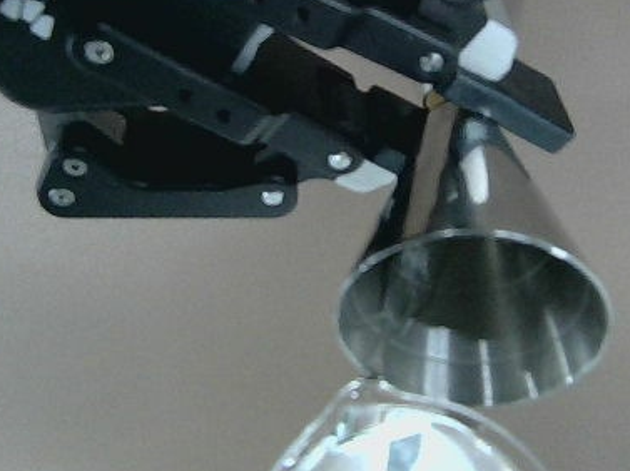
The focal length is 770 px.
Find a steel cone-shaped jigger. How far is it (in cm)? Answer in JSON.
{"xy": [470, 304], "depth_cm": 15.8}
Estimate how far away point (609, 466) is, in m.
0.411
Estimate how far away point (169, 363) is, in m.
0.450
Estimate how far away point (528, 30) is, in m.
0.349
